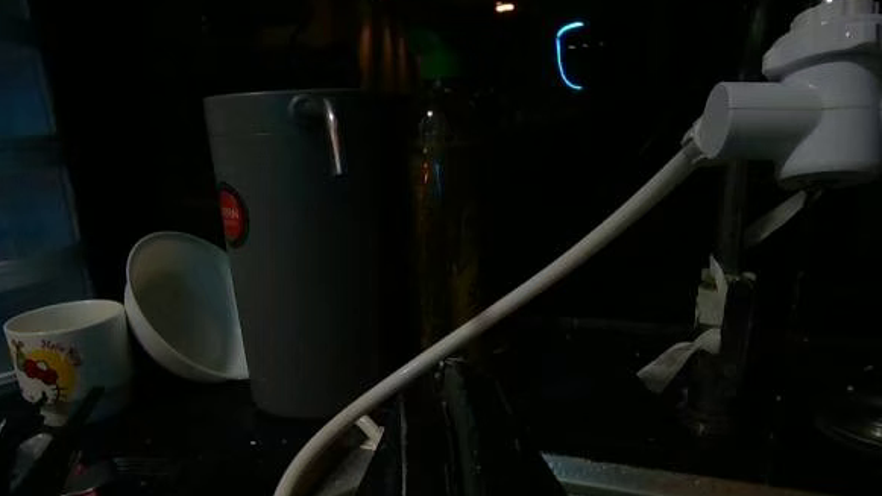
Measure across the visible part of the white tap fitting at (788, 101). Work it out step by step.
Real span ≈ 5.4 cm
Opposite edges: (788, 32), (788, 187)
Span in the image = 187 − 32 = 155 px
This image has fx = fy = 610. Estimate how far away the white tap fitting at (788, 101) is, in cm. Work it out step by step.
Depth = focal length × real span / span in the image = 610 × 5.4 / 155 = 21.3 cm
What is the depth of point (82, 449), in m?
0.37
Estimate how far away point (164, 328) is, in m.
0.50
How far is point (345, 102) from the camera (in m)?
0.39
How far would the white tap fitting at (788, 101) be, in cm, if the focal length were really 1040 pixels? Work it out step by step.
Depth = focal length × real span / span in the image = 1040 × 5.4 / 155 = 36.2 cm
